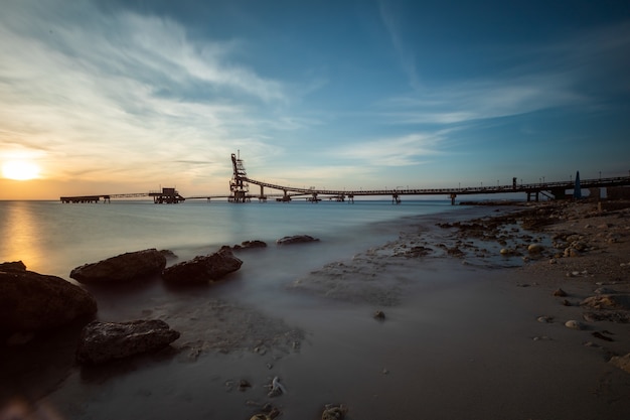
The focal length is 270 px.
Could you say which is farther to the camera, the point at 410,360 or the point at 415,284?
the point at 415,284

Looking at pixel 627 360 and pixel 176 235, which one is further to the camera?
pixel 176 235

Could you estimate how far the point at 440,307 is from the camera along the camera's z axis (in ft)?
15.0

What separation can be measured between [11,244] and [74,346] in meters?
15.9

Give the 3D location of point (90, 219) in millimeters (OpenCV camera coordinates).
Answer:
(-24475, 986, 29203)

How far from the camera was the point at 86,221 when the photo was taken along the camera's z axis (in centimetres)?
2661

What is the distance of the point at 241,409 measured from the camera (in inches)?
95.3

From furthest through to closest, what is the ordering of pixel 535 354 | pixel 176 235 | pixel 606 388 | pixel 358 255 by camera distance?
pixel 176 235
pixel 358 255
pixel 535 354
pixel 606 388

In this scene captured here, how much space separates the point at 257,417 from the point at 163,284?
5.18m

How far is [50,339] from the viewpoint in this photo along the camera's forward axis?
3.76 meters

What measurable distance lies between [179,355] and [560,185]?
77391 millimetres

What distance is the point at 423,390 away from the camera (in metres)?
2.53

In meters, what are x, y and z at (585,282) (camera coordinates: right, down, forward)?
(5.15, 1.38, 5.12)

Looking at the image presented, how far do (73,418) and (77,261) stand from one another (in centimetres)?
968

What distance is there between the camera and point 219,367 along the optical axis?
3080 mm

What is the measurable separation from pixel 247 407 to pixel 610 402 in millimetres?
3034

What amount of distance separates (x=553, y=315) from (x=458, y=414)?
9.26 ft

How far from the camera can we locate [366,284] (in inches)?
239

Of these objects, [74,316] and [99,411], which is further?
[74,316]

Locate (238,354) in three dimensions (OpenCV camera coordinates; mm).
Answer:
(-964, 1802, 3361)

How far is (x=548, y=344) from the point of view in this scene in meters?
3.12

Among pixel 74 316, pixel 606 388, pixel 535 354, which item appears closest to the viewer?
pixel 606 388

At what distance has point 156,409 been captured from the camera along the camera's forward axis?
2457 millimetres
